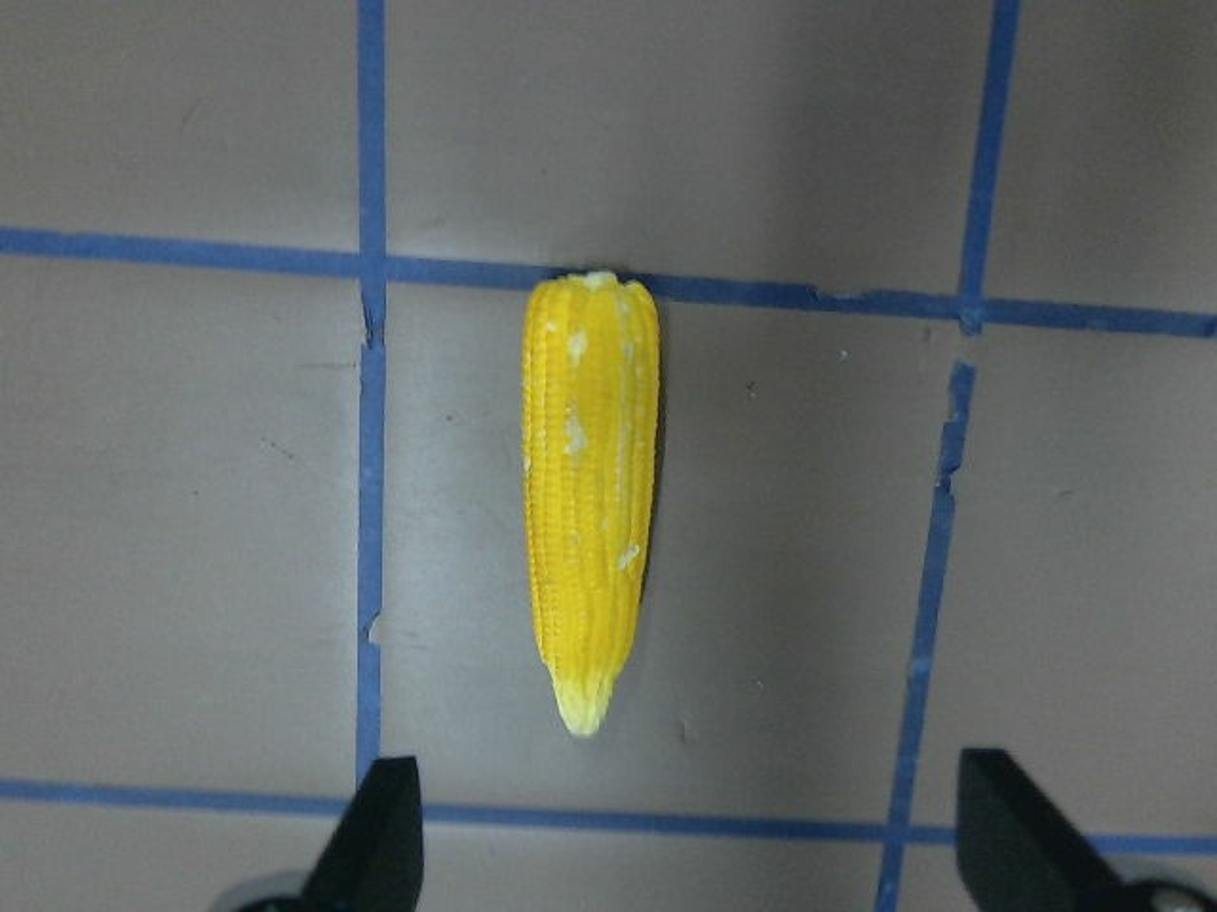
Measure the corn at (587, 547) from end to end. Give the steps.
Real size ≈ 17.2 cm
Opposite edges: (583, 736), (593, 272)
Apparent size = sqrt((593 - 583)^2 + (736 - 272)^2) = 464 px
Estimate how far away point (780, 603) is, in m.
0.350
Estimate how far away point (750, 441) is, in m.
0.336
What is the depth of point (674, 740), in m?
0.361
